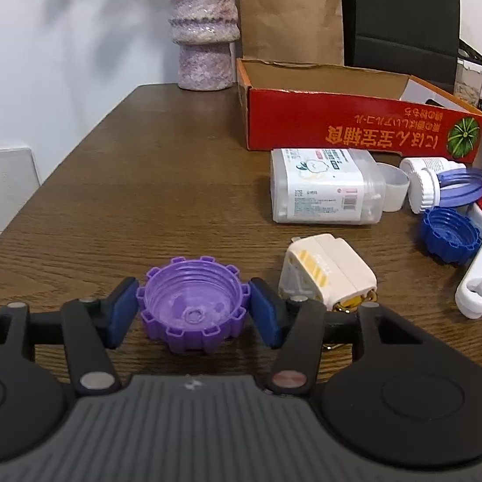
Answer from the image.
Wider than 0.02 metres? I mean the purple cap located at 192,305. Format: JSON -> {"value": true}
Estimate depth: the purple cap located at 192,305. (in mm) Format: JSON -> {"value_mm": 143}
